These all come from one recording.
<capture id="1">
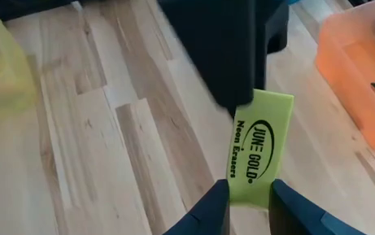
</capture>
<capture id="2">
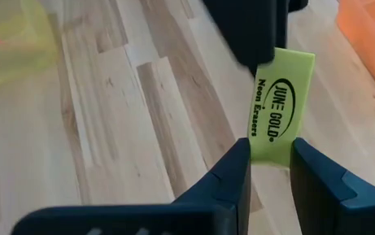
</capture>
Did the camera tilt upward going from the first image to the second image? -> no
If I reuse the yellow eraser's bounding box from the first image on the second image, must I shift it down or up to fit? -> up
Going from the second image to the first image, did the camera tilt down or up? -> up
